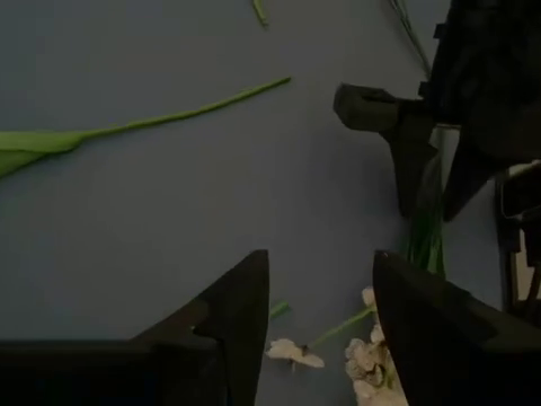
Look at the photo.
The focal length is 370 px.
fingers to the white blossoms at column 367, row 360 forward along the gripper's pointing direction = 93 millimeters
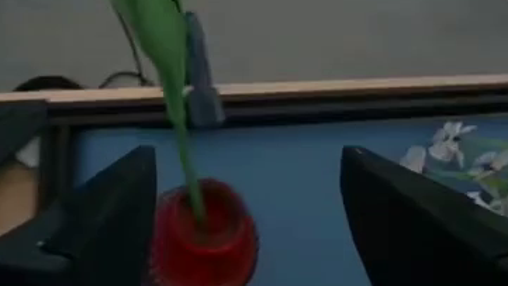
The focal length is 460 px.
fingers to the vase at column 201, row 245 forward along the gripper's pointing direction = 69 millimeters
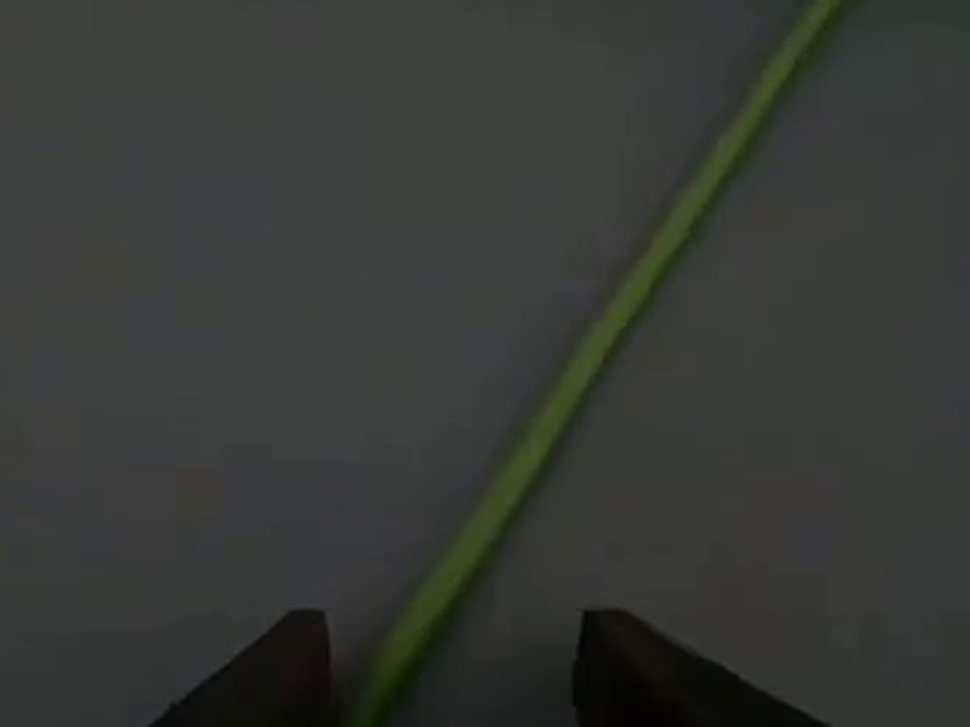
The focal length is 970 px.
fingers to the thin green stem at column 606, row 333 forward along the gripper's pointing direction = 25 millimeters
